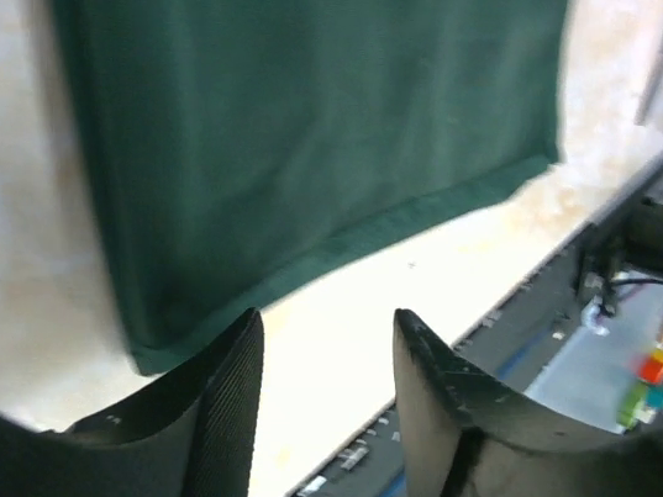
| pixel (x=540, y=424) range from camera | 3 inches |
| pixel (x=511, y=111) range from camera | 10 inches |
| pixel (x=78, y=270) range from camera | 5 inches |
| pixel (x=252, y=179) range from camera | 6 inches |
| pixel (x=282, y=116) range from camera | 6 inches |
| pixel (x=290, y=328) range from camera | 8 inches |
| pixel (x=358, y=61) to pixel (x=540, y=424) dist | 5 inches |
| depth reading for pixel (x=358, y=61) | 7 inches |
